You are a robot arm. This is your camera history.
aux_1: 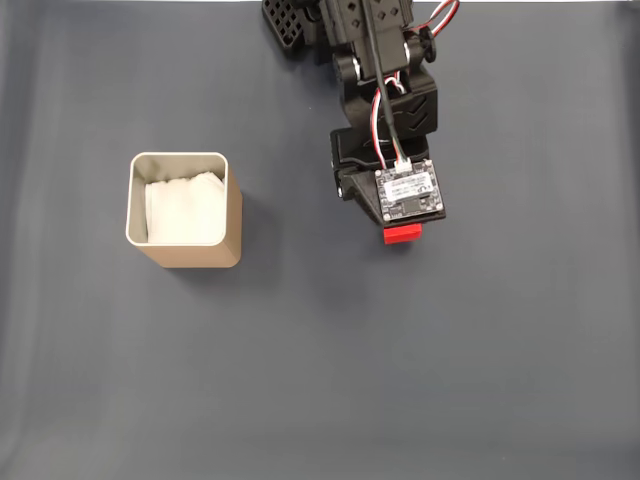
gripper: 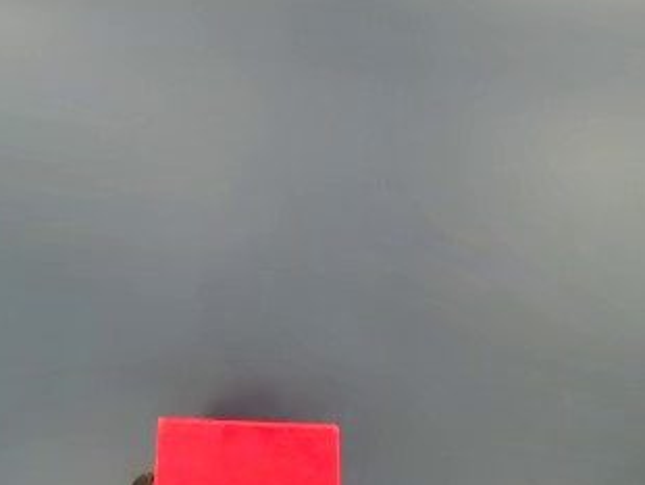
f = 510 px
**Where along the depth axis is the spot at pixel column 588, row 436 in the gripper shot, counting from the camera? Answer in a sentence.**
The photo places the spot at pixel column 588, row 436 in the gripper shot at a depth of 15 centimetres.

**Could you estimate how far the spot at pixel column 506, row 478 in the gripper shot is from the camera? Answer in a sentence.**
The estimated depth of the spot at pixel column 506, row 478 in the gripper shot from the camera is 14 centimetres.

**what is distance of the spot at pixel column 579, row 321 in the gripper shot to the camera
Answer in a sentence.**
The distance between the camera and the spot at pixel column 579, row 321 in the gripper shot comes out to 16 centimetres.

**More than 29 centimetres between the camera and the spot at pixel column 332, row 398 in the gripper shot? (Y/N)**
N

